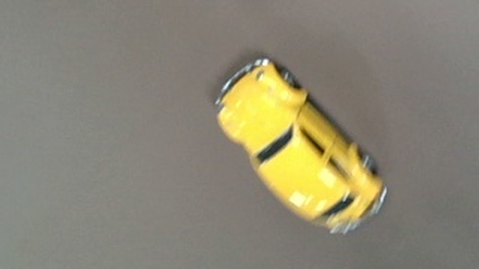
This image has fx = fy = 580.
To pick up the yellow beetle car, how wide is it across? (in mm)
~49 mm.

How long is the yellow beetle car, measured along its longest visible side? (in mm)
~114 mm.

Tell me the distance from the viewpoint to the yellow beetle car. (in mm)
~307 mm.

